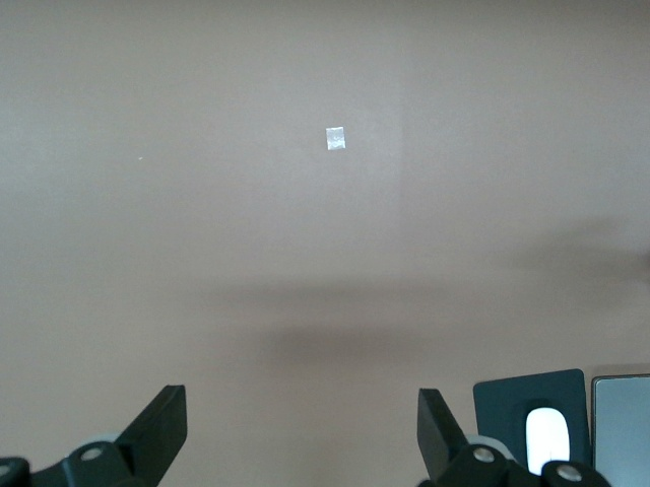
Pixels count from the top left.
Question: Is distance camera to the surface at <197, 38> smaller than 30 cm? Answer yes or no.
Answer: no

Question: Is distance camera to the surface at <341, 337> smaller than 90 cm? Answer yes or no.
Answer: yes

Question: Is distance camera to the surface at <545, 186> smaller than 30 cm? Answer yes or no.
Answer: no

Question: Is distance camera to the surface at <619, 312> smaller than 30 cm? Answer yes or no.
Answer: no

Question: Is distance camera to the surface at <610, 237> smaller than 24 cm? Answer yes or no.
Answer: no

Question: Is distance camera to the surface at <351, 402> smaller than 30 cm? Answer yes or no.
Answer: no

